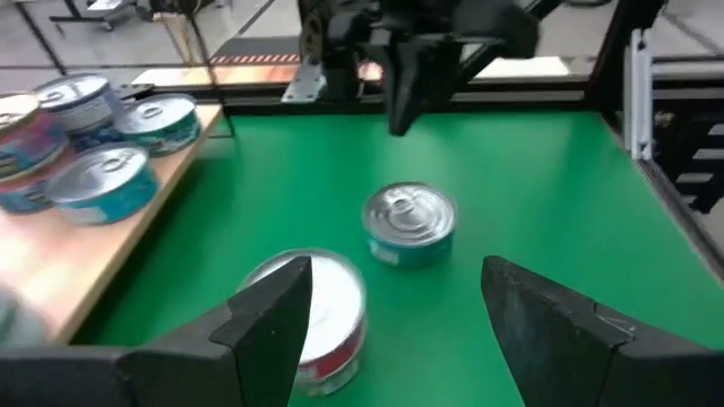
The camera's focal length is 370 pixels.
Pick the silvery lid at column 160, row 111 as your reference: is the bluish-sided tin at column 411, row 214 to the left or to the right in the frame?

Right

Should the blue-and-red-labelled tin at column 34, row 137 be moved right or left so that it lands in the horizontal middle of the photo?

Right

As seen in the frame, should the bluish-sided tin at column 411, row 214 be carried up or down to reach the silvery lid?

Up

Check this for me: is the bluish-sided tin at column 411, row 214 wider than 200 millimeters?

No

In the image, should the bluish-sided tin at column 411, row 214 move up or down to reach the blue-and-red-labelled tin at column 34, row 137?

Up

